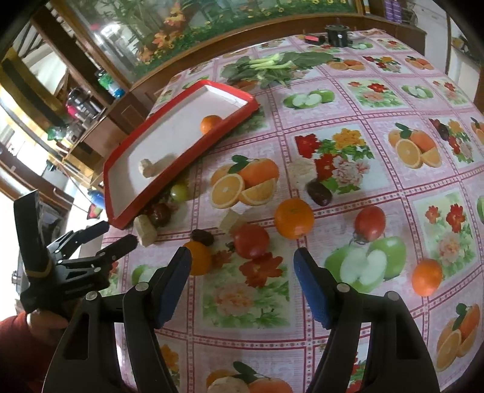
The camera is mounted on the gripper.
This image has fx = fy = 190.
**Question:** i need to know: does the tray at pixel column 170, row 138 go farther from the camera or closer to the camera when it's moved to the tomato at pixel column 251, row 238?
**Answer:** closer

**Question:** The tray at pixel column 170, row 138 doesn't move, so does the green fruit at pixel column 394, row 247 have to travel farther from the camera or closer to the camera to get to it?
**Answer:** farther

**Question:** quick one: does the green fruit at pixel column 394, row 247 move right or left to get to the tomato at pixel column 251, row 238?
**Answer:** left

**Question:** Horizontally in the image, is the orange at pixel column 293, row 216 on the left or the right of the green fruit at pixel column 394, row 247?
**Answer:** left

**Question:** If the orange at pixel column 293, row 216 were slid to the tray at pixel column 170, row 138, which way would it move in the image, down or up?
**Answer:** up

